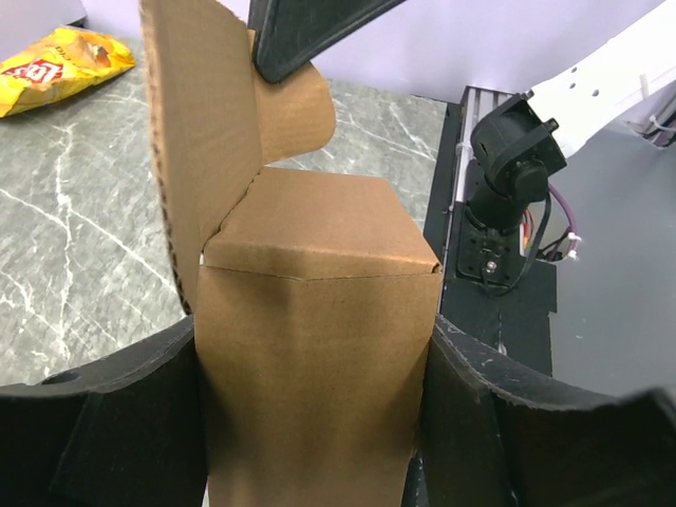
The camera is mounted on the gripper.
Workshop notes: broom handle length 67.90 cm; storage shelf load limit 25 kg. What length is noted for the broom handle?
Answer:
67.90 cm
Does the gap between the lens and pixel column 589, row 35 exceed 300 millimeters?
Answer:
Yes.
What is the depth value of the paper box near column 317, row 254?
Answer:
About 94 millimeters.
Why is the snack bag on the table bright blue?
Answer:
The bag on the table is not blue; it is mostly yellow.
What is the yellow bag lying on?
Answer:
the grey marble-patterned surface
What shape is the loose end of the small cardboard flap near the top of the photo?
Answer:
The small flap's end has rounded corners.
